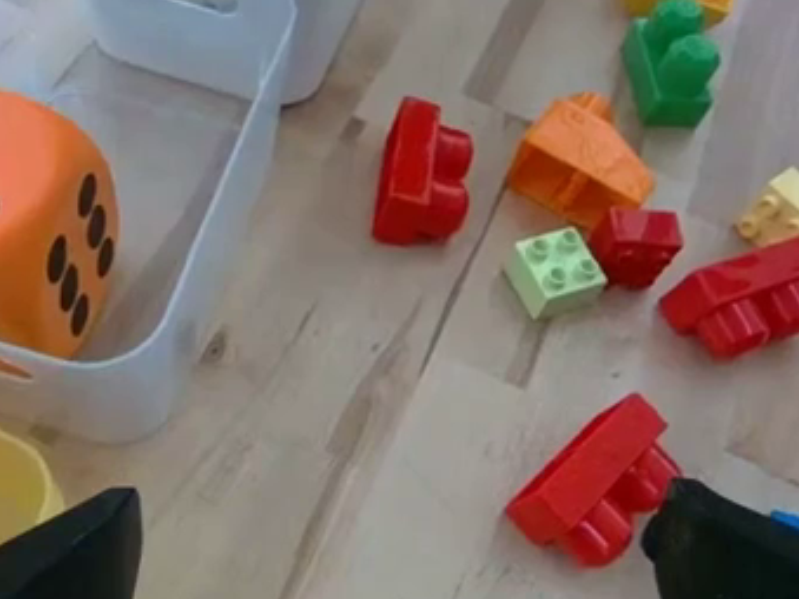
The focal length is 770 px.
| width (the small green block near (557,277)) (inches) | 1.4 |
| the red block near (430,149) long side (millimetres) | 67 |
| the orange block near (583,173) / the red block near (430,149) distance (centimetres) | 7.2 |
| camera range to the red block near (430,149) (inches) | 13.7 |
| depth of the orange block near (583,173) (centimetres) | 35.1 |
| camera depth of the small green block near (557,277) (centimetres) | 33.5 |
